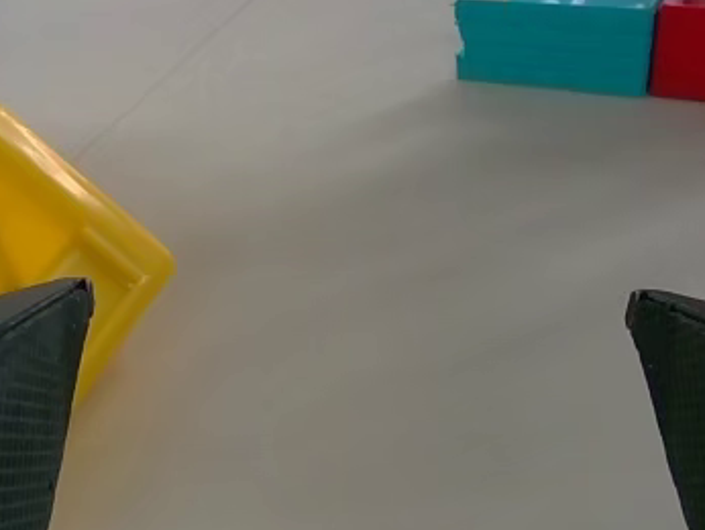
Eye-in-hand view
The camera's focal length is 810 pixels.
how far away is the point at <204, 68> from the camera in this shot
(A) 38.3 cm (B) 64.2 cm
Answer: (A)
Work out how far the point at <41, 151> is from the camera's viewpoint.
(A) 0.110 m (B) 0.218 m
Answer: (B)
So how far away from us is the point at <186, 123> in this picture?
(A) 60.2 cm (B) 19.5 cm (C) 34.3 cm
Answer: (C)
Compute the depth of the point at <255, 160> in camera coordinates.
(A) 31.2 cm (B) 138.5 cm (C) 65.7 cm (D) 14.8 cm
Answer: (A)
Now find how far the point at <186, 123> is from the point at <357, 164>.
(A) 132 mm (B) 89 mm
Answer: (B)
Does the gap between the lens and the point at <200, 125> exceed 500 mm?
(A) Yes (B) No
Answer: (B)
